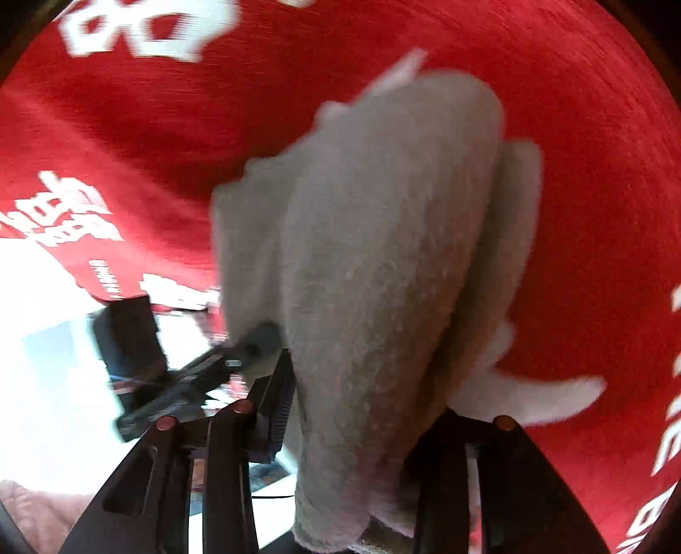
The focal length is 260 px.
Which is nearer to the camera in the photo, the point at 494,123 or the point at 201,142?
the point at 494,123

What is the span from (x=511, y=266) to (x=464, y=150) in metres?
0.045

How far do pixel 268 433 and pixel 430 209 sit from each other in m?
0.088

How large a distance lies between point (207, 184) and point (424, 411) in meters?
0.264

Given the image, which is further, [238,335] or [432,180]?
[238,335]

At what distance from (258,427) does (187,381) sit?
11.6 centimetres

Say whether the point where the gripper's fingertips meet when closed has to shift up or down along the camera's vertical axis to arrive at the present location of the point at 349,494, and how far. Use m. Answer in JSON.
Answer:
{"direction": "down", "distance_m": 0.038}

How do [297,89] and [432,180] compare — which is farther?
[297,89]

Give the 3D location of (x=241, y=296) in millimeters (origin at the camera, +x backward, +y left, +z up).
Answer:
(-189, 72, -4)

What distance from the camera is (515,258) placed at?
0.082 meters

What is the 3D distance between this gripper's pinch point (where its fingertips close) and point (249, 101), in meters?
0.193

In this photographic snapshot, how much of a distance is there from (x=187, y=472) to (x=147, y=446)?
1.6 centimetres

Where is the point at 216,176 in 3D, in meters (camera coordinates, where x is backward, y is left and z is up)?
(-0.222, 0.118, 0.112)

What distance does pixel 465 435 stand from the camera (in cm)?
6.7

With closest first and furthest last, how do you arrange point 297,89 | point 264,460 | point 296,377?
point 264,460
point 296,377
point 297,89

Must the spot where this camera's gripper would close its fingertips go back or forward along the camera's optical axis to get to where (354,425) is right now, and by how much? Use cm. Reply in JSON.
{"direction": "back", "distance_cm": 5.2}

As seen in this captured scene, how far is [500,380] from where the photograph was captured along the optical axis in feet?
0.329

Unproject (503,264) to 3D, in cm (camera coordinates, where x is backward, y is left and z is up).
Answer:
(-8.2, -6.1, 0.9)

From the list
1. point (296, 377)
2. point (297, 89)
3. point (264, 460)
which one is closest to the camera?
point (264, 460)

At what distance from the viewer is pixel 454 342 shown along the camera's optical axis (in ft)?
0.279

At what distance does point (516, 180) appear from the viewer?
0.078 meters

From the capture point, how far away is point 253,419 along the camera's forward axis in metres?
0.079

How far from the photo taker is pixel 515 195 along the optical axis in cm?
7.9

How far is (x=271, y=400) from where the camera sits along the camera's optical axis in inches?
3.44

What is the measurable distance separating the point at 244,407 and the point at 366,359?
4.5 centimetres

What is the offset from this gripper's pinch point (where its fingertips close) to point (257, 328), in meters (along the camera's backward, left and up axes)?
(-0.056, 0.059, 0.009)

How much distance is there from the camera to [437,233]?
75 mm
